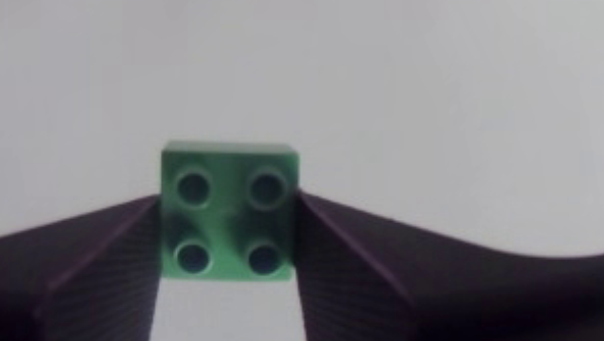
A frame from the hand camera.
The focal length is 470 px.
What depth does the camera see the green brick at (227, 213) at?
102 millimeters
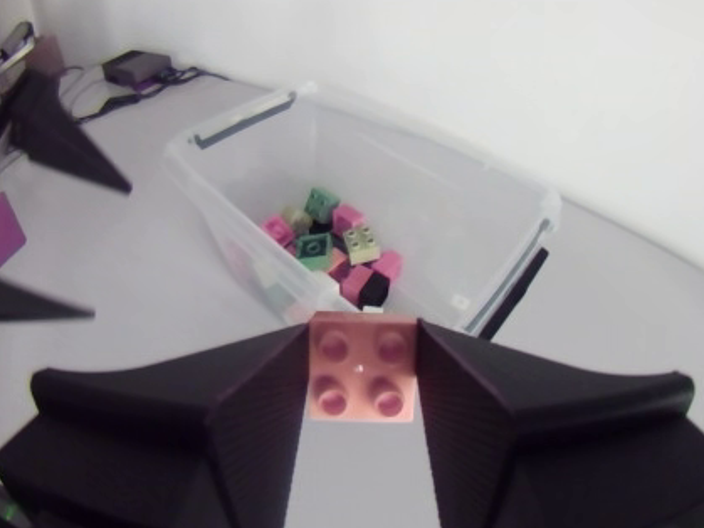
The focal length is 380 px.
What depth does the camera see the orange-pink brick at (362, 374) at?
103 millimeters
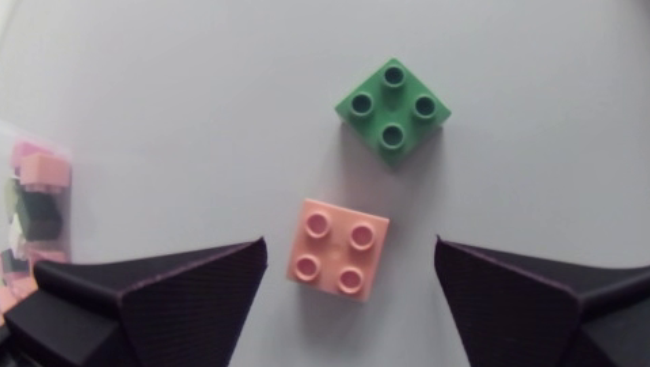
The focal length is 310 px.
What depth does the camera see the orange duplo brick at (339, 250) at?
105 millimeters
